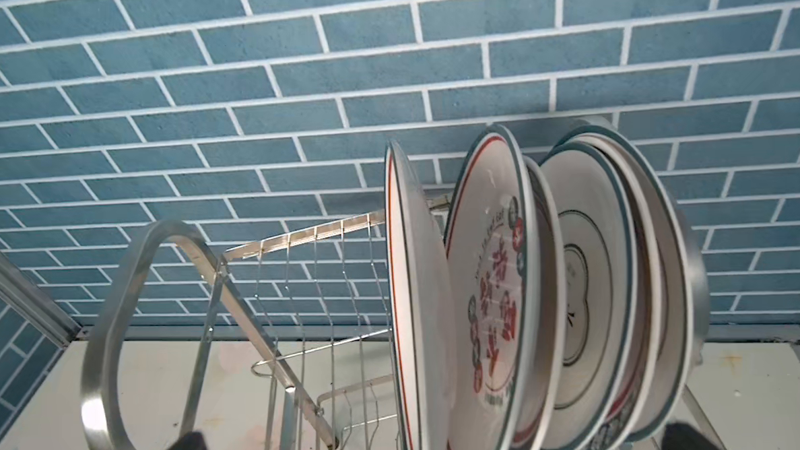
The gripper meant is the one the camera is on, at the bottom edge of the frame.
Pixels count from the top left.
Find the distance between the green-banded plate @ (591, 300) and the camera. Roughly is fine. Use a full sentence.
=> From the lens, the green-banded plate @ (591, 300) is about 0.27 m away.
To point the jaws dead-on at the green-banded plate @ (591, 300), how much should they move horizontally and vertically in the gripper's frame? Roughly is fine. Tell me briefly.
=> Go 0.10 m to the right and 0.09 m down.
